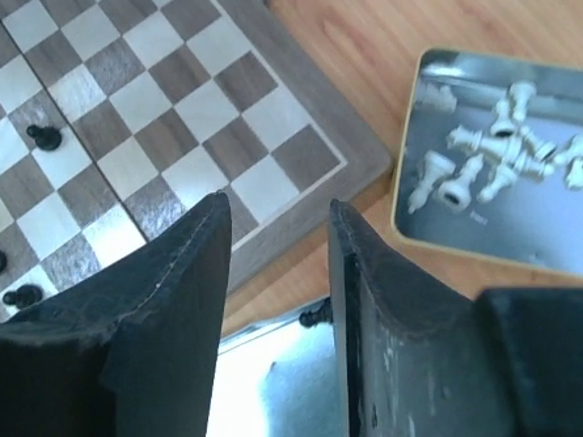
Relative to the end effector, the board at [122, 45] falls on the left.
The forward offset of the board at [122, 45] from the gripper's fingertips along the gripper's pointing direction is 19.7 centimetres.
